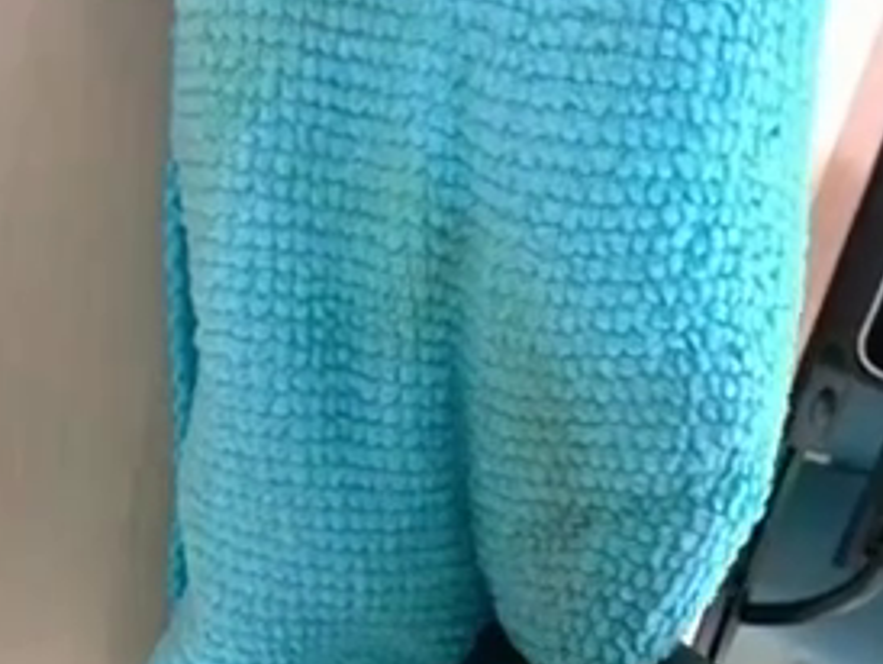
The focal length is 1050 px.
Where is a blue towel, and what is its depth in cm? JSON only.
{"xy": [497, 78], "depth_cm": 8.3}
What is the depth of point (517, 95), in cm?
8.3
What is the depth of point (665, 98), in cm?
8.0
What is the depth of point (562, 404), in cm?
8.6
